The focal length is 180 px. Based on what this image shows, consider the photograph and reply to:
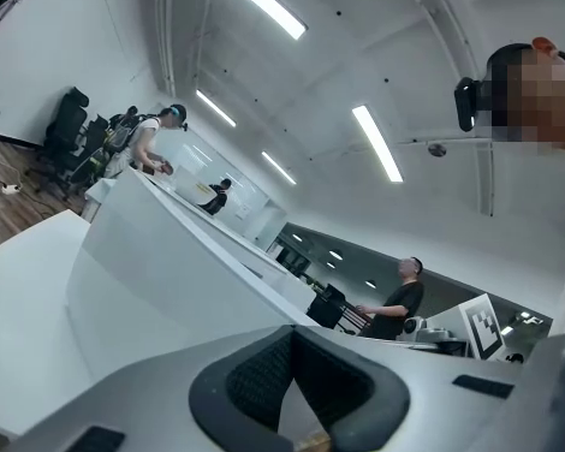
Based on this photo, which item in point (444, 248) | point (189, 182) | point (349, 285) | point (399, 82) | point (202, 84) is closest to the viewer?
point (189, 182)

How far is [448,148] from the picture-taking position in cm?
199.5

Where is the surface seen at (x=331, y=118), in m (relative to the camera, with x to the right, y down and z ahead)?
(0.953, -2.182, 3.317)

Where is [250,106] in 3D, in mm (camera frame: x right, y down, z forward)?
(-875, -3229, 4436)

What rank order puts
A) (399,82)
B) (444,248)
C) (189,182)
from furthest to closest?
(444,248), (399,82), (189,182)

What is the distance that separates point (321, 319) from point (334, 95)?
3.531 metres

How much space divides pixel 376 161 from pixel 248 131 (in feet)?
12.764

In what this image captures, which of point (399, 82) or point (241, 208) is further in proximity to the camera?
point (241, 208)

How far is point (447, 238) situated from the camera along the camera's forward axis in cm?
240.4

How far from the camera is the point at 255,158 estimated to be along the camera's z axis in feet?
18.376

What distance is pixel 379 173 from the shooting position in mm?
3609

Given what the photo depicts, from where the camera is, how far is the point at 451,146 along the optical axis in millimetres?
1939

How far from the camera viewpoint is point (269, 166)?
579.7cm

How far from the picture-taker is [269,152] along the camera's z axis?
5452 mm

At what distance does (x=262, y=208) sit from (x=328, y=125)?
3267 mm

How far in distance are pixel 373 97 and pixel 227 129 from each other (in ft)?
13.935

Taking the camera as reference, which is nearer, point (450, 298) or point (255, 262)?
point (255, 262)

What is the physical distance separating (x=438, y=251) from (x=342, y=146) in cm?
289.7

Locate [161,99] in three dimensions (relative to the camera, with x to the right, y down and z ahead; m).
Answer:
(-3.404, -3.601, 4.075)

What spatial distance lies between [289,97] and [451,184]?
3607 millimetres

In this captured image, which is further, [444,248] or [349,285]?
[349,285]

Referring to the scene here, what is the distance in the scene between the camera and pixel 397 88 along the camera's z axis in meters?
1.917

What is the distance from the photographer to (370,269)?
18.074 feet
